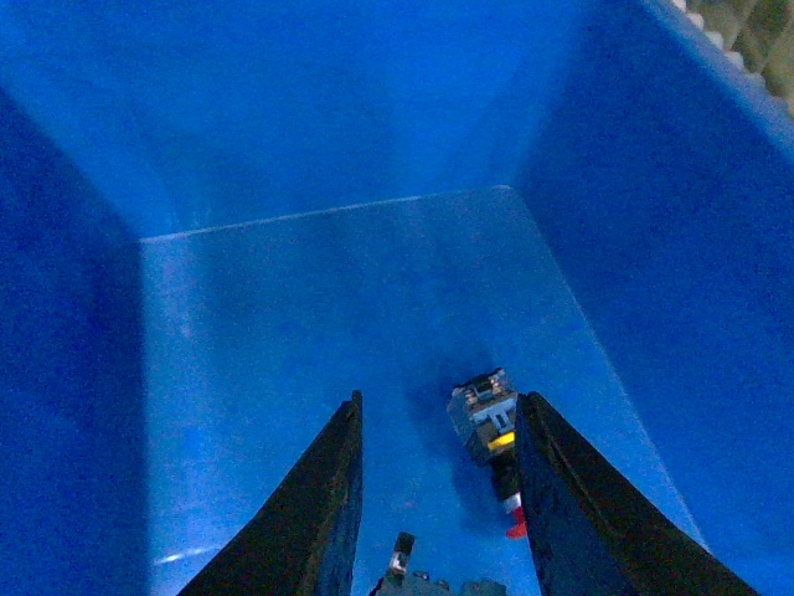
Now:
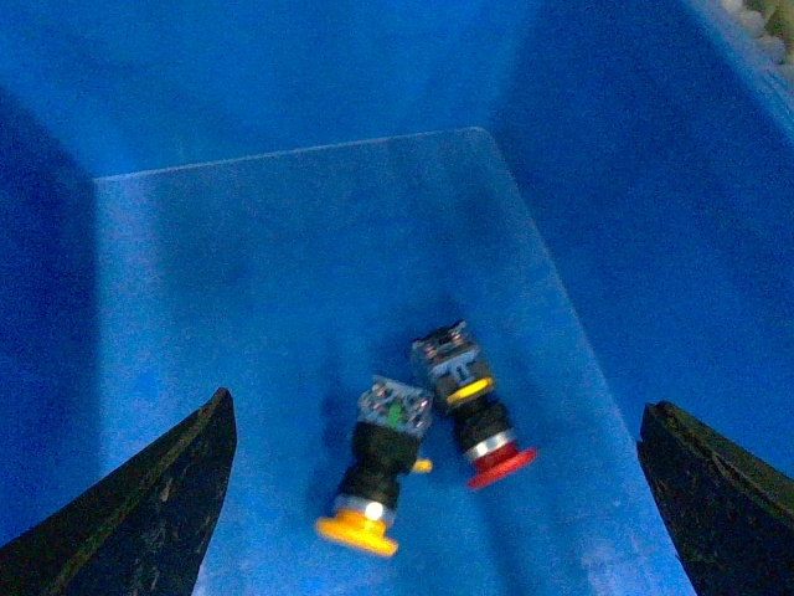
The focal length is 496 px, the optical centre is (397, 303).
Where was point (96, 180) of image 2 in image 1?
[139, 240]
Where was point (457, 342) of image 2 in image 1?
[496, 389]
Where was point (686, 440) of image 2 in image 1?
on the gripper
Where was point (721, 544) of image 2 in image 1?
on the gripper
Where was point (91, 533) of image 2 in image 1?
on the gripper
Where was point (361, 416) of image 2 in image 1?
moved
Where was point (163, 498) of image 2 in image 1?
on the gripper
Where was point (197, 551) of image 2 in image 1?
on the gripper
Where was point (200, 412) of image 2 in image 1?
on the gripper
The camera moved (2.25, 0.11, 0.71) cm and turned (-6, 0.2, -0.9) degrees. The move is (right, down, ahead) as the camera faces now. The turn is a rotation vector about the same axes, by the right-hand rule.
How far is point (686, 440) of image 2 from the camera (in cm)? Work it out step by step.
In image 1: it moves with the camera, so can't triangulate
Depth ≈ 8.5 cm
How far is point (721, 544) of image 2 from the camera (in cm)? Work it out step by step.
In image 1: it moves with the camera, so can't triangulate
Depth ≈ 7.8 cm
